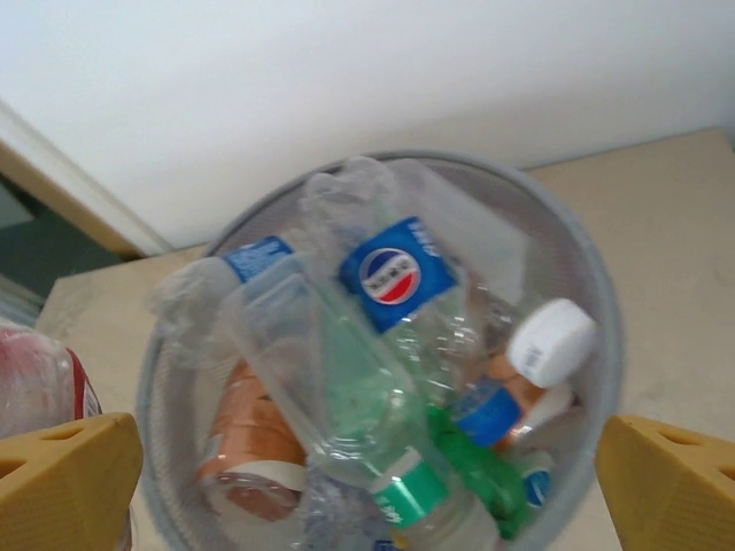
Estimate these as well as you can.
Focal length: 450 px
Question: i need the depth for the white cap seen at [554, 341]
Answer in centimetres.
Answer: 19.8 centimetres

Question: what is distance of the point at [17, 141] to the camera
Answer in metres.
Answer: 0.633 metres

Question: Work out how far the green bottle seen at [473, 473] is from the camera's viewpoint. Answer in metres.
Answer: 0.217 metres

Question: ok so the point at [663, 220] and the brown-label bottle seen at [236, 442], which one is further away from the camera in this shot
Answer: The point at [663, 220]

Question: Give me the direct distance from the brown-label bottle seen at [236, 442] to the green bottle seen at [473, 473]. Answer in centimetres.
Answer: 12.5 centimetres

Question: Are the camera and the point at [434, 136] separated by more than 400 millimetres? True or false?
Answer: True

